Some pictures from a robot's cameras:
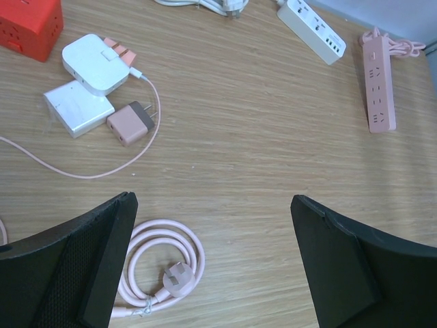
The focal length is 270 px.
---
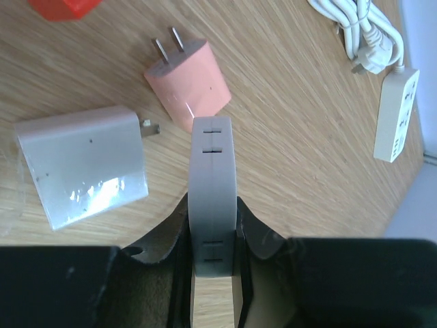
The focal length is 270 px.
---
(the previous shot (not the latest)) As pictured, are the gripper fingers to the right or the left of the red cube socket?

right

